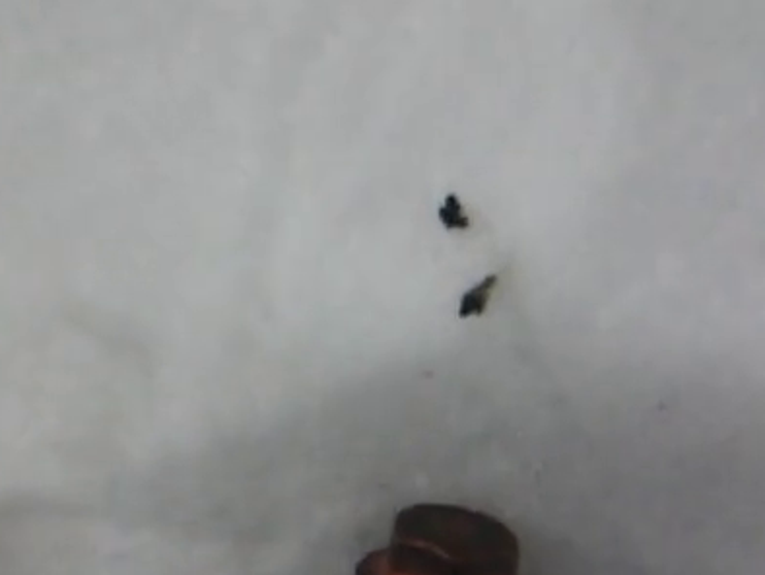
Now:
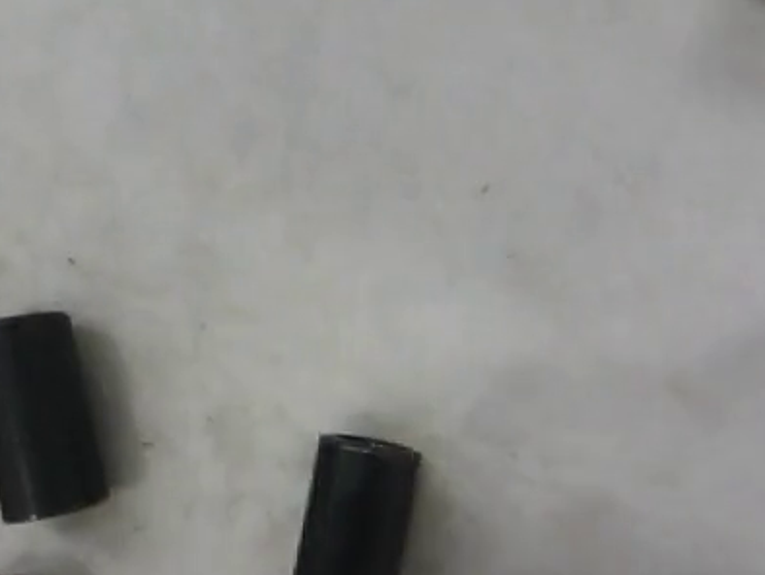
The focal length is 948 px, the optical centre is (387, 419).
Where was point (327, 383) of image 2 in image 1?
out of view
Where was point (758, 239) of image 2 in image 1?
[128, 52]
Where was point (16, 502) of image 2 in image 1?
out of view
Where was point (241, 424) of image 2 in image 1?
out of view
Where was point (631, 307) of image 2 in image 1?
out of view
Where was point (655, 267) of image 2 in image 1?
out of view
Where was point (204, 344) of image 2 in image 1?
out of view
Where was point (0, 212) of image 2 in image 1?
out of view
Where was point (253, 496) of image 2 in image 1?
out of view
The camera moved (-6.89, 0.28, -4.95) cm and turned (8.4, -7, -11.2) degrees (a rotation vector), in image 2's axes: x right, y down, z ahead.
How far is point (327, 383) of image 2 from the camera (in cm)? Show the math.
Same point in image 1: out of view, so can't triangulate
Estimated depth ≈ 16.4 cm
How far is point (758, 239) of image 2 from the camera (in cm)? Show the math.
Same point in image 1: (128, 52)
Lens distortion: small
Without the rotation = (128, 52) rotated by (-8.4, 7, 11.2) degrees = (315, 180)
Disparity in x = 315 − 758 = -443 px
Pixels from centre = 315 − 387 = -72 px
Depth = (focal length × move right − pixels from centre × move ahead) ÷ disparity = (948 × (-6.89) − (-72) × (-4.95)) ÷ (-443) = (-6531.72 − 356.4) ÷ (-443) = -6888.12 ÷ (-443) = 15.5 cm
